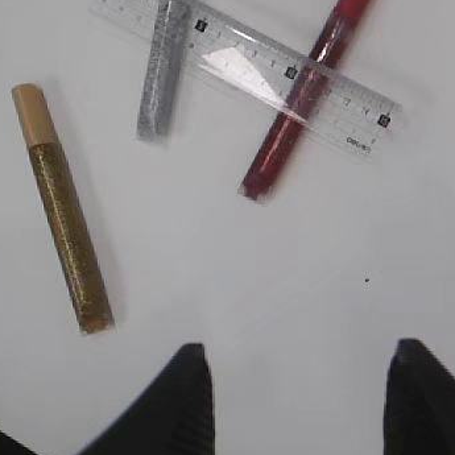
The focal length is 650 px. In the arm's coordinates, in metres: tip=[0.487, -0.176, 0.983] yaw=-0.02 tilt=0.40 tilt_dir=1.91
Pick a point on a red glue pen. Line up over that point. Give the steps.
Red glue pen: at (285, 133)
Spot straight below the gripper: (346, 254)
Error right in the picture ≈ -0.029 m
Error up in the picture ≈ 0.058 m
Picture right, in the arm's axes = (cos(yaw), sin(yaw)) = (cos(-0.02), sin(-0.02)) = (1.000, -0.020)
Picture up, in the arm's axes = (-sin(yaw), cos(yaw)) = (0.020, 1.000)
Move = error right · picture right + error up · picture up = -0.029 · (1.000, -0.020) + 0.058 · (0.020, 1.000) = (-0.028, 0.059) m
Target = tip + move = (0.487, -0.176) + (-0.028, 0.059) = (0.459, -0.117) m
Distance to move = √((-0.028)² + 0.059²) = 0.065 m
Already lined up (within 0.02 m)? 0.065 ≥ 0.02, so no
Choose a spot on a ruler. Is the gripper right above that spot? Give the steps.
Ruler: at (352, 118)
Spot straight below the gripper: (346, 254)
Error right in the picture ≈ 0.004 m
Error up in the picture ≈ 0.065 m
Picture right, in the arm's axes = (cos(yaw), sin(yaw)) = (cos(-0.02), sin(-0.02)) = (1.000, -0.020)
Picture up, in the arm's axes = (-sin(yaw), cos(yaw)) = (0.020, 1.000)
Move = error right · picture right + error up · picture up = 0.004 · (1.000, -0.020) + 0.065 · (0.020, 1.000) = (0.005, 0.065) m
Target = tip + move = (0.487, -0.176) + (0.005, 0.065) = (0.492, -0.111) m
Distance to move = √(0.005² + 0.065²) = 0.065 m
Lined up (within 0.02 m)? 0.065 ≥ 0.02, so no
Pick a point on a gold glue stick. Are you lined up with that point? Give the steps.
Gold glue stick: at (50, 166)
Spot straight below the gripper: (346, 254)
Error right in the picture ≈ -0.148 m
Error up in the picture ≈ 0.043 m
Picture right, in the arm's axes = (cos(yaw), sin(yaw)) = (cos(-0.02), sin(-0.02)) = (1.000, -0.020)
Picture up, in the arm's axes = (-sin(yaw), cos(yaw)) = (0.020, 1.000)
Move = error right · picture right + error up · picture up = -0.148 · (1.000, -0.020) + 0.043 · (0.020, 1.000) = (-0.147, 0.046) m
Target = tip + move = (0.487, -0.176) + (-0.147, 0.046) = (0.340, -0.130) m
Distance to move = √((-0.147)² + 0.046²) = 0.154 m
Lined up (within 0.02 m)? 0.154 ≥ 0.02, so no
